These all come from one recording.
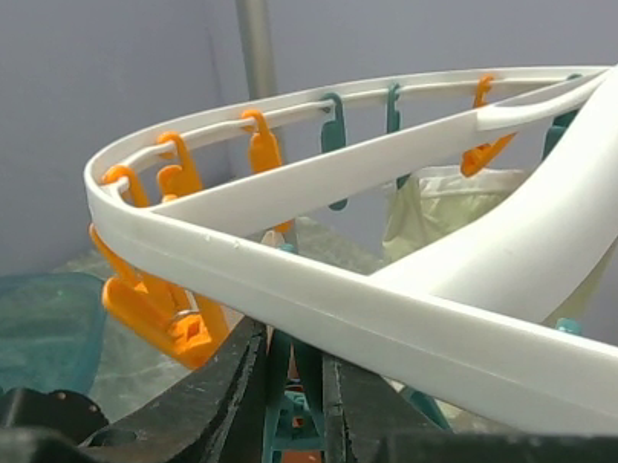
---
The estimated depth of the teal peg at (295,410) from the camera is 138 mm.
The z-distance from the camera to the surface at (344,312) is 112 mm.
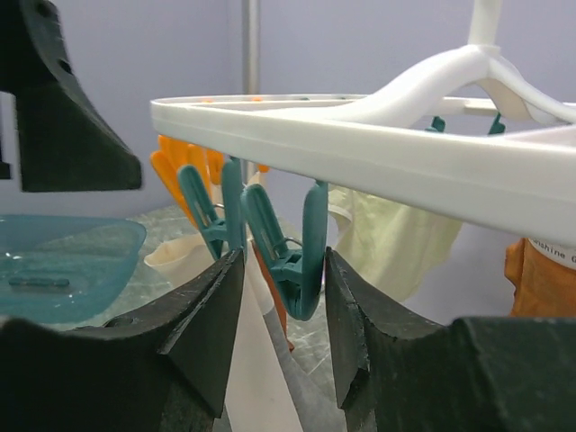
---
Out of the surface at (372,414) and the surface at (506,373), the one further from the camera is the surface at (372,414).
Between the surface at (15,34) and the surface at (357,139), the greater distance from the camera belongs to the surface at (15,34).
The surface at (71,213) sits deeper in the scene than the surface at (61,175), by 618 mm.
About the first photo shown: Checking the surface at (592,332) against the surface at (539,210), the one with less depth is the surface at (539,210).
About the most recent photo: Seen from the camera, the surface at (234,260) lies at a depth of 131 mm.
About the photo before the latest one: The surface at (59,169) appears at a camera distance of 832 mm.
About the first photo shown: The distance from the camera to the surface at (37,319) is 772 mm.
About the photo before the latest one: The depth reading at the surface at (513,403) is 94 mm.
